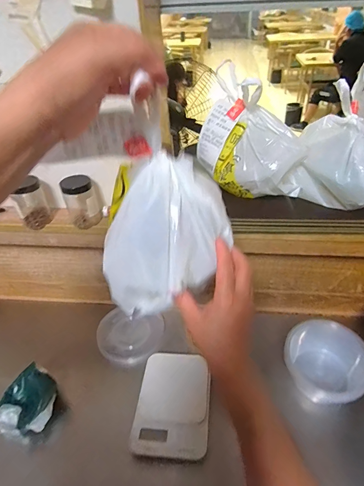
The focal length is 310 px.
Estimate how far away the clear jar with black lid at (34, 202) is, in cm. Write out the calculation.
Edge pixels: (24, 179), (45, 226)
Physical span ≈ 10.5 cm
Span in pixels = √((45 − 24)² + (226 − 179)²) = 51 px
Distance = focal length × physical span ÷ span in pixels = 310 × 10.5 ÷ 51 = 63.8 cm
